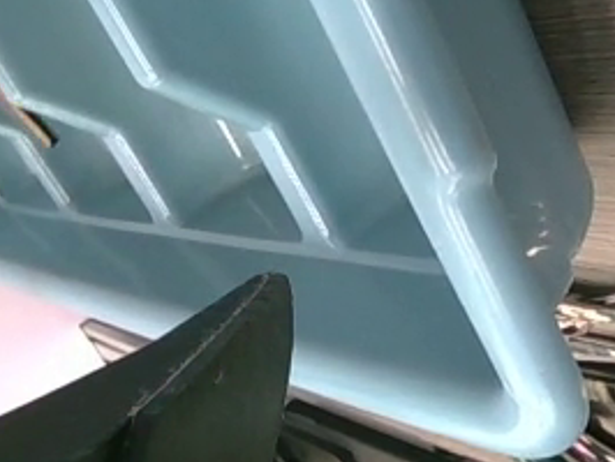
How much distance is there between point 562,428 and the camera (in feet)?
0.637

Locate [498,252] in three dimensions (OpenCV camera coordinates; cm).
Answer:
(3.8, 0.4, 17.6)

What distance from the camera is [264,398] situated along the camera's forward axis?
0.435 feet

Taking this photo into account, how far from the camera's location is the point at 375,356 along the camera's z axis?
258 millimetres

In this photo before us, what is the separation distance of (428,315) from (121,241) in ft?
0.763

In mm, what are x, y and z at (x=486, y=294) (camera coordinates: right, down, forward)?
(36, 13, 181)

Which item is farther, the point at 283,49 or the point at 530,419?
the point at 283,49

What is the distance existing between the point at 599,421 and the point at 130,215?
241mm

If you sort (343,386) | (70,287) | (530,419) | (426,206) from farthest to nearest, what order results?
(70,287) → (343,386) → (530,419) → (426,206)

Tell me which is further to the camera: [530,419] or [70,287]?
[70,287]

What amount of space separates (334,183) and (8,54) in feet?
0.488

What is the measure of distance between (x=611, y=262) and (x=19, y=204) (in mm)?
402

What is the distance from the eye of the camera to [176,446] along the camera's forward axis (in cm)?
9.5

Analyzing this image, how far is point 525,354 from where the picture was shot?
0.611ft

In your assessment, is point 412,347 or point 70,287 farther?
point 70,287

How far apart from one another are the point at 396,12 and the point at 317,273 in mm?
166

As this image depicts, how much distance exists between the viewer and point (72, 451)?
0.077 m

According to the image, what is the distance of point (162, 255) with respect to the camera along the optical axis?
1.345ft

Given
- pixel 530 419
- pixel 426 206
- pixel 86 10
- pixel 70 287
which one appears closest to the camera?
pixel 426 206

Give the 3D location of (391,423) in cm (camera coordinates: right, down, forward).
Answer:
(5.1, 11.3, 54.1)

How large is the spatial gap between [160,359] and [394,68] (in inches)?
2.99

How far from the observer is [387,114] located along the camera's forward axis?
168 mm

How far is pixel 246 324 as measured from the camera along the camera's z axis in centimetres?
12.1
